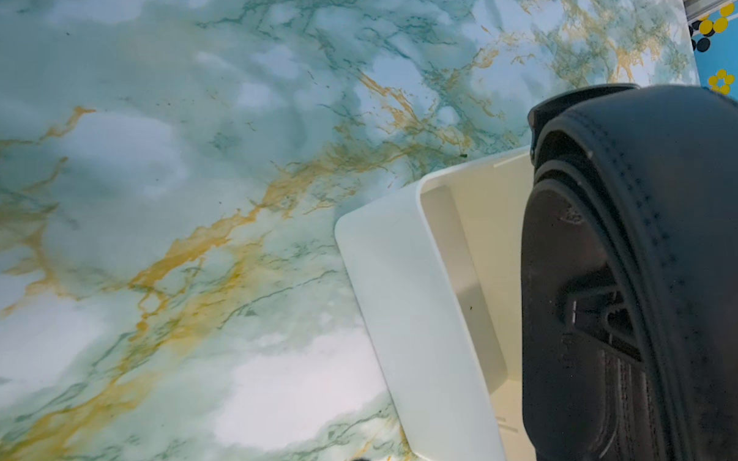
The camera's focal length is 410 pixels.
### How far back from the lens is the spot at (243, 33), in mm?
Approx. 193 mm

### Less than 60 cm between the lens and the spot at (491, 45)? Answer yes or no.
Yes

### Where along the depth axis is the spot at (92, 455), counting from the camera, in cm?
Approx. 14.7 cm

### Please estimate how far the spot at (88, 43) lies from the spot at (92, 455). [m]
Approx. 0.125 m

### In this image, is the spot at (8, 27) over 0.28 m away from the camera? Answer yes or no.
No

